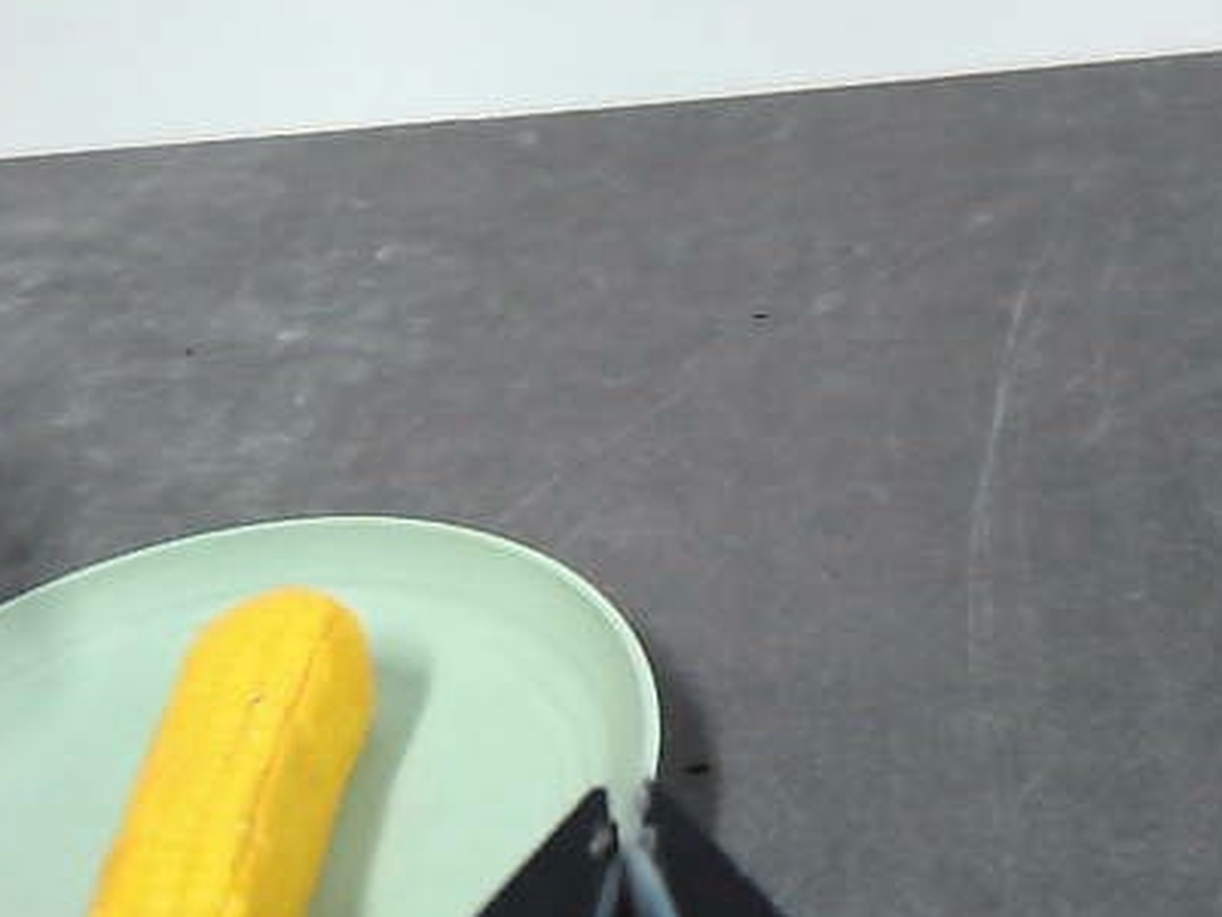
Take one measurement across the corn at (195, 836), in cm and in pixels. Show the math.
True size ≈ 3.9 cm
Endpoints: (127, 814), (319, 876)
Apparent size = √((319 − 127)² + (876 − 814)²) = 202 px
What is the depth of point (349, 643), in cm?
32.0
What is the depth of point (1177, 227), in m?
0.54
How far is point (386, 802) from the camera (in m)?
0.31
